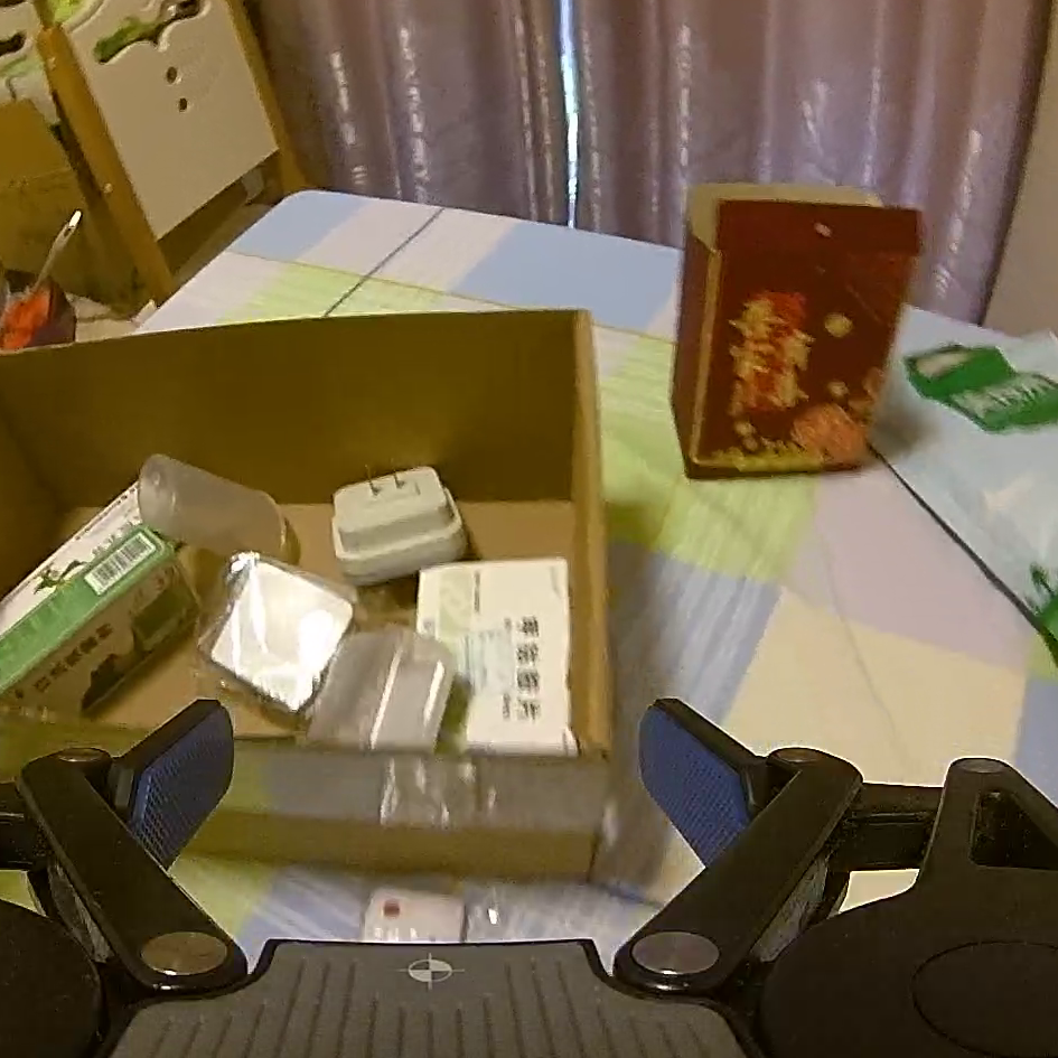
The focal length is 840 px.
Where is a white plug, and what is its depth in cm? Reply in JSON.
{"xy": [396, 522], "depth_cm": 39.3}
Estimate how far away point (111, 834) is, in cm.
7.8
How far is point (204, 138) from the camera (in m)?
1.158
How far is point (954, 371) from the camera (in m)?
0.450
